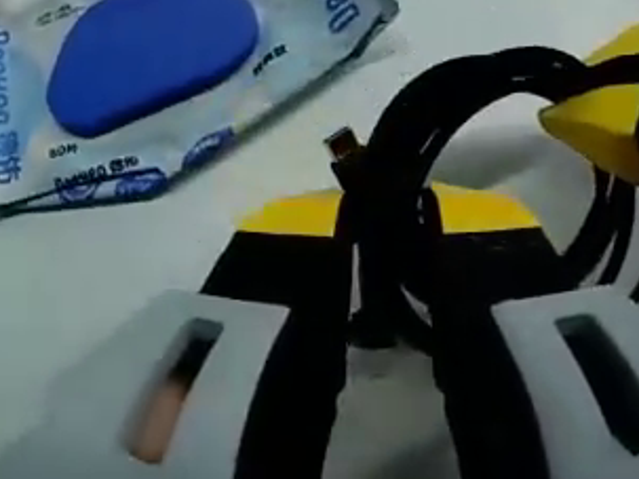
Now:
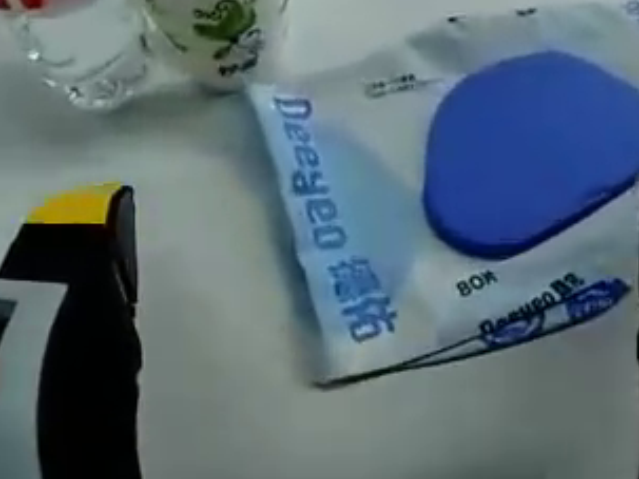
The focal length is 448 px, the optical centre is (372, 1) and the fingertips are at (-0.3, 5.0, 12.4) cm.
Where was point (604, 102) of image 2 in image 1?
[205, 10]
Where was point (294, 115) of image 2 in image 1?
out of view
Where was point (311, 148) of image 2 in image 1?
[1, 62]
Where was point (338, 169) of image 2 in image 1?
[16, 75]
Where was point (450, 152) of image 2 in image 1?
[72, 59]
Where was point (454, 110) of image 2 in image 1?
[82, 28]
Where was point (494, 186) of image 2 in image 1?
[89, 81]
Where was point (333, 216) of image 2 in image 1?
[5, 105]
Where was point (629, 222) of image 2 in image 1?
[199, 119]
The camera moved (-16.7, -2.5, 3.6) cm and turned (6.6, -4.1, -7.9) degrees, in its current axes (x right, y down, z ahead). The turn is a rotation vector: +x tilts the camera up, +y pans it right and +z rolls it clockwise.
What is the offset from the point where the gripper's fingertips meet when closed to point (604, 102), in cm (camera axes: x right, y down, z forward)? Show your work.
Match in image 1: (205, 10)
Lens distortion: too large to triangulate
Depth: about 16.9 cm
Right of the camera: about 9.8 cm
Down from the camera: about 4.3 cm
Offset = (right, down, depth) - fingertips = (9.8, 4.3, 16.9) - (-0.3, 5.0, 12.4) = (10.1, -0.7, 4.5) cm
Between the fingers? no
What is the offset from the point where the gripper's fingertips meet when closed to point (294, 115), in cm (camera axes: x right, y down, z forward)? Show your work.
Match in image 1: out of view, so can't triangulate
Depth: about 15.6 cm
Right of the camera: about -2.8 cm
Down from the camera: about 4.1 cm
Offset = (right, down, depth) - fingertips = (-2.8, 4.1, 15.6) - (-0.3, 5.0, 12.4) = (-2.5, -0.9, 3.2) cm
Between the fingers? no
